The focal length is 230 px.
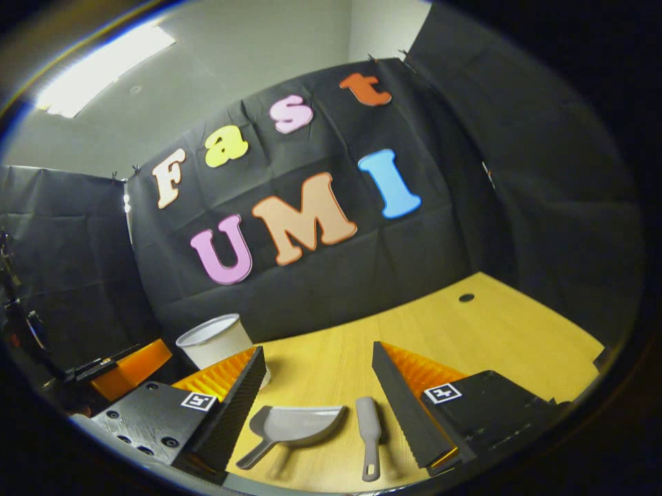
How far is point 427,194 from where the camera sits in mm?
574

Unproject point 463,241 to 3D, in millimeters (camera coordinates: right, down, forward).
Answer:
(404, -25, 584)

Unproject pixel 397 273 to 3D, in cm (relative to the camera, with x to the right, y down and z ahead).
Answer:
(18.8, 7.9, 59.6)

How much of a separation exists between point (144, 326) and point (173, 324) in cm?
15.0

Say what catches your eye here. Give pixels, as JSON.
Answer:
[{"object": "garbage bin", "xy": [214, 341]}, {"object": "small grey broom", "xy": [368, 434]}, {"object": "dustpan", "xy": [295, 426]}]

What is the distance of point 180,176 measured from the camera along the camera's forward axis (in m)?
0.619

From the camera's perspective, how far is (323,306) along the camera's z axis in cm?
61.9

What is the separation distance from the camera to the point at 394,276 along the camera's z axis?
59.7cm

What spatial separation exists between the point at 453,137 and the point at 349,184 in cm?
42.5

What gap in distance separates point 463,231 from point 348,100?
0.587 meters

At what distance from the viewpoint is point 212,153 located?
60.4 cm

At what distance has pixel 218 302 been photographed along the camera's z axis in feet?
2.126

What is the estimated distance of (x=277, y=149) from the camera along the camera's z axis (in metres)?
0.590

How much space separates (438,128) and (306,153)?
0.450 m

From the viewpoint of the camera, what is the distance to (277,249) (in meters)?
0.615
